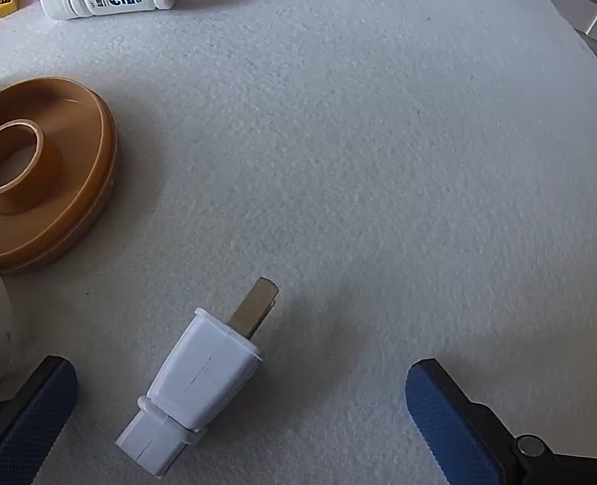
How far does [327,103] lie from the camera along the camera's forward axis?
15.5 cm

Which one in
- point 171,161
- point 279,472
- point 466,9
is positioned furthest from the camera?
point 466,9

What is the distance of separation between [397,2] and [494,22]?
0.248ft

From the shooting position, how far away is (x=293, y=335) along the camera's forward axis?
116 millimetres

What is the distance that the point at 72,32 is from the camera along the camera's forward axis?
6.37 inches

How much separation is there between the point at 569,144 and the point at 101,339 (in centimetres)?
23.5

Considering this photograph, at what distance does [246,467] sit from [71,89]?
0.147m

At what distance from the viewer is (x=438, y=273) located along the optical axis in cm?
13.1

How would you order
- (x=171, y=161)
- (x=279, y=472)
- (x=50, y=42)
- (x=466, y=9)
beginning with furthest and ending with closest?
1. (x=466, y=9)
2. (x=50, y=42)
3. (x=171, y=161)
4. (x=279, y=472)

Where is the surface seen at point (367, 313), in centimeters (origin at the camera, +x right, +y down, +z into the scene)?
(2.2, 2.2, 12.2)

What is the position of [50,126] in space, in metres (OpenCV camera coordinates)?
(-0.094, -0.046, 0.126)

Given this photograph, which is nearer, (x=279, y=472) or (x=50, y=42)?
(x=279, y=472)

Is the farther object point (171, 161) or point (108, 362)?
point (171, 161)

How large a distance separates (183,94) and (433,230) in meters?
0.111

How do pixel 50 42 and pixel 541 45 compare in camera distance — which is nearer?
pixel 50 42

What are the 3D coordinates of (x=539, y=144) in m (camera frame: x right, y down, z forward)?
(0.124, -0.048, 0.168)

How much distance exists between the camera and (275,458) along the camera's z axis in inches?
3.94

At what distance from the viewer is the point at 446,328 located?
4.85 inches

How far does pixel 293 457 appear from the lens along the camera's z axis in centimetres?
10.1

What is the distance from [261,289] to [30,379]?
6.8 cm

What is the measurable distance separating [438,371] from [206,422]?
65 millimetres

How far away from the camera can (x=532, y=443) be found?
0.070 meters

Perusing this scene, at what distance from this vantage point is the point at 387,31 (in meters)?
0.186
